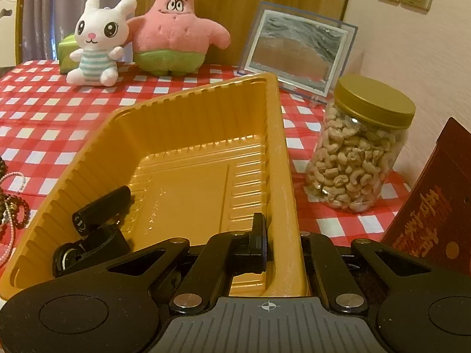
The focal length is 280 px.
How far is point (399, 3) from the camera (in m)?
0.39
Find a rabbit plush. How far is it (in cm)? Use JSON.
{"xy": [101, 31], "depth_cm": 39.4}
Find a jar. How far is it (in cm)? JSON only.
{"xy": [368, 116], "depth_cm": 25.1}
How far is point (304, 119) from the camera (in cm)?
48.0
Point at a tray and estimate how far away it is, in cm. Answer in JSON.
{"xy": [202, 160], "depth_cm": 26.5}
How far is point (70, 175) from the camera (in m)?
0.18
